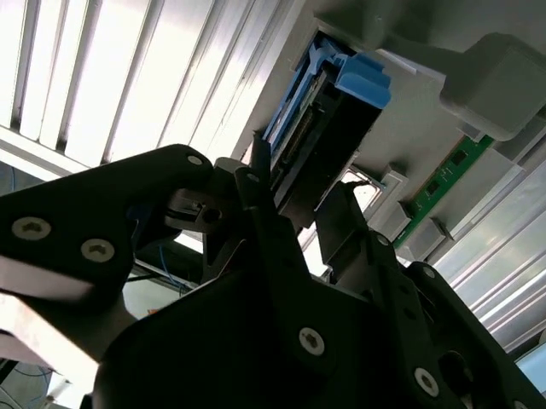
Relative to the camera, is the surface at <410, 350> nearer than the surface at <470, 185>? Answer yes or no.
Yes
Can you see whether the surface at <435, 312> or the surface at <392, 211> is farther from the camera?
surface at <392, 211>
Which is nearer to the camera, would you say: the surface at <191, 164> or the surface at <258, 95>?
surface at <191, 164>
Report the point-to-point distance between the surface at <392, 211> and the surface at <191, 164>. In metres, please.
0.224
